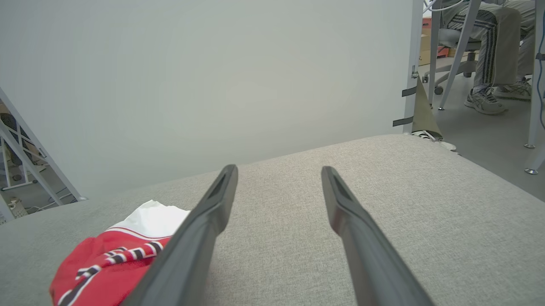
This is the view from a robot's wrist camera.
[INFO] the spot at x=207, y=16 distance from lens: 51.3 cm
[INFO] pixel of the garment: x=110, y=259
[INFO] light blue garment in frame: nope
